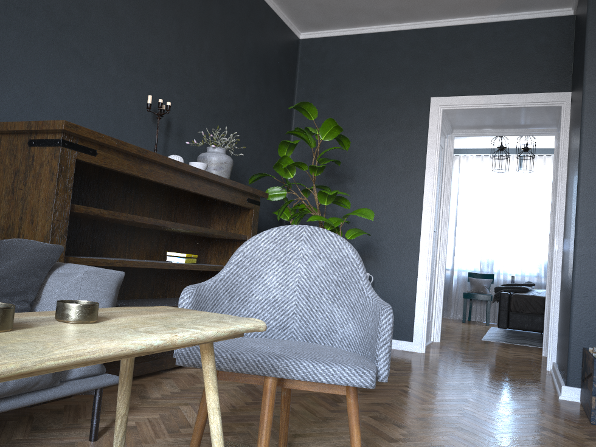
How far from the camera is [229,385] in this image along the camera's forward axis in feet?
9.30

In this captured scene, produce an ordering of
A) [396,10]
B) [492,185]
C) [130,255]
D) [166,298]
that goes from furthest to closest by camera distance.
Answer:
[492,185], [396,10], [166,298], [130,255]

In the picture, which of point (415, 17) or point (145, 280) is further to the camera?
point (415, 17)

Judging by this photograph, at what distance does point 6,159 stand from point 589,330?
3.29 m

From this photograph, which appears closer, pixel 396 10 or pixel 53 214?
pixel 53 214

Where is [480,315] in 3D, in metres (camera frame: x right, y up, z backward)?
(2.99, -1.51, -8.84)

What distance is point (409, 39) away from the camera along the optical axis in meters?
5.05

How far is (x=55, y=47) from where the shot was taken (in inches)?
107

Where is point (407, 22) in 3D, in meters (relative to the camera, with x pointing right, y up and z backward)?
(1.02, 1.87, -5.05)

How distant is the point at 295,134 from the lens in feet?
13.8

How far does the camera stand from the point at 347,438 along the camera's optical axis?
213 cm

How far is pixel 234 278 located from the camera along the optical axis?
1.81 meters

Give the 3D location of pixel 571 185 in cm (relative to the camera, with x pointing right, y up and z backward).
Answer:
(192, 27, -379)

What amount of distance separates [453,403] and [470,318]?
624 cm

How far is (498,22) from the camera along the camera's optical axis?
4.76 meters

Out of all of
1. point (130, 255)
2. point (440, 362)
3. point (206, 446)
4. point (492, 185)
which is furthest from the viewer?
point (492, 185)

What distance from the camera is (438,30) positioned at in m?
4.96

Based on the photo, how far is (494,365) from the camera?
14.2 ft

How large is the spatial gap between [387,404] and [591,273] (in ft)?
5.13

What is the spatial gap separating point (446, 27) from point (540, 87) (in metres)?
1.02

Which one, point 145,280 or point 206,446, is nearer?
point 206,446

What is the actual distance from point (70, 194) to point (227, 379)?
3.79 feet

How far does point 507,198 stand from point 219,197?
264 inches
